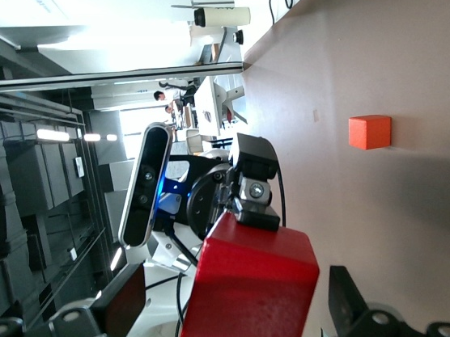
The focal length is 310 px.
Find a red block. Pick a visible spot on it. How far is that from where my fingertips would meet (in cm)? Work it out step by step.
Where the fingertips would meet: pixel (240, 272), depth ≈ 16.4 cm
Red block: pixel (256, 274), depth ≈ 17.9 cm
Ahead = object depth − fingertip depth = 17.9 − 16.4 = 1.5 cm
Right of the fingertips ≈ 0.8 cm
Down from the fingertips ≈ 0.6 cm
Total distance = √(ahead² + right² + down²) = √(1.5² + 0.8² + 0.6²) = 1.8 cm
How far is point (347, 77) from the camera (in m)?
0.602
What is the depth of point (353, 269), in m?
0.698
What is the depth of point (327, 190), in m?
0.760
